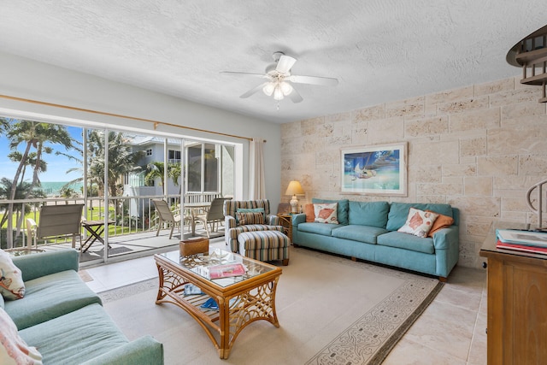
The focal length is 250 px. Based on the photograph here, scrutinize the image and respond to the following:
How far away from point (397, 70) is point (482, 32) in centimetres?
86

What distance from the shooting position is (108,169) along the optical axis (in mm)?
3822

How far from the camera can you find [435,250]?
9.87 feet

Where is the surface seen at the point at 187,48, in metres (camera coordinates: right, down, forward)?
(-0.86, -1.35, 2.53)

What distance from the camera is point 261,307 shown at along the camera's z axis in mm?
2053

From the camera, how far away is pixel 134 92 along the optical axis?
3594mm

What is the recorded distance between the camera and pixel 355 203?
439 centimetres

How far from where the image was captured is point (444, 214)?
3443mm

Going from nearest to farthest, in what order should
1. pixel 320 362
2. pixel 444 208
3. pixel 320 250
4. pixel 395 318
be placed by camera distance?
pixel 320 362
pixel 395 318
pixel 444 208
pixel 320 250

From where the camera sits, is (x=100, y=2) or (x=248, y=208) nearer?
(x=100, y=2)

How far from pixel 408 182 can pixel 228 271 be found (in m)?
3.26

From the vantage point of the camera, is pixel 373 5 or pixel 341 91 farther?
pixel 341 91

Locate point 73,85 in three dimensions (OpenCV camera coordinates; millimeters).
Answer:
(-2445, -1194, 3086)

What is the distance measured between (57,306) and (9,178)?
2840mm

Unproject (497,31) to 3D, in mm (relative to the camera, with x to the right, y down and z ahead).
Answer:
(1944, -1316, 2191)

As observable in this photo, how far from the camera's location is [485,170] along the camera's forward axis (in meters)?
3.33

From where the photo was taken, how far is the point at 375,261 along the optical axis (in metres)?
3.54

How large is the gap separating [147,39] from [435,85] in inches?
140

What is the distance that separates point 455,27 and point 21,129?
5.01 metres

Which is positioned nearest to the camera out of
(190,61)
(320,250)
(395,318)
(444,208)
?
(395,318)

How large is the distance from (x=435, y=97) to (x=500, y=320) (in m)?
3.41

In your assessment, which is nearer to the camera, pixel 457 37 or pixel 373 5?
pixel 373 5

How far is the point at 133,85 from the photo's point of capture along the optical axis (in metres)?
3.56
